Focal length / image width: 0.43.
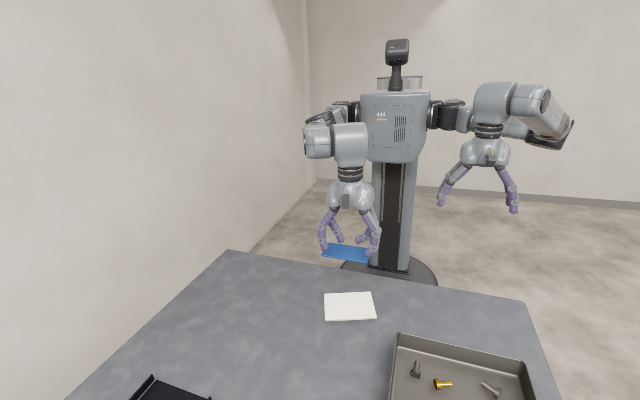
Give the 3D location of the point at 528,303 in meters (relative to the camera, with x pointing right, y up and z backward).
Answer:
(1.315, -0.653, -1.834)

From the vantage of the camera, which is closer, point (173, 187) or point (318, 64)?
point (173, 187)

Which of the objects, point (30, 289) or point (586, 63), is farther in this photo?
point (586, 63)

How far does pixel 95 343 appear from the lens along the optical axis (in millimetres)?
1338

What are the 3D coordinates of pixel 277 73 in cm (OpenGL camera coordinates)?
(-39.3, 117.0, -268.8)

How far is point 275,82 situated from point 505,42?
2.24 m

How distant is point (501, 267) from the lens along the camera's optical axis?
215.9 cm

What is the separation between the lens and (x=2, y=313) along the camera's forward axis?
3.348 feet

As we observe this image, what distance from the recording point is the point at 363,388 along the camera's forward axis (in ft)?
2.02

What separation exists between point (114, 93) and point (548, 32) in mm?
3480

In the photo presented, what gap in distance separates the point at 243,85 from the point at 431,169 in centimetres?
238.7

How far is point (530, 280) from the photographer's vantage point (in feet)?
6.62

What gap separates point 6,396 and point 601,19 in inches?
176.69

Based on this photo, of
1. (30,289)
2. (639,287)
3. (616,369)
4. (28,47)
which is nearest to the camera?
(28,47)

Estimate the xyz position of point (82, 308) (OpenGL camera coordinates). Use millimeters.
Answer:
(-1038, -474, -1270)

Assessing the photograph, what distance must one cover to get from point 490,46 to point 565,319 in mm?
2495

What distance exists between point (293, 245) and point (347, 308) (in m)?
1.78

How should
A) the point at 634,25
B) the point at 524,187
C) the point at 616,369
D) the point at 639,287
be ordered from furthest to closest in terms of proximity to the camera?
the point at 524,187
the point at 634,25
the point at 639,287
the point at 616,369

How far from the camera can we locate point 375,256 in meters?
1.78

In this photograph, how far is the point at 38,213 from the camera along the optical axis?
1090mm

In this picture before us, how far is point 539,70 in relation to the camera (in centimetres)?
280.1

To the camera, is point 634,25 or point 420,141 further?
point 634,25

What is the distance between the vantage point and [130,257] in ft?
4.80
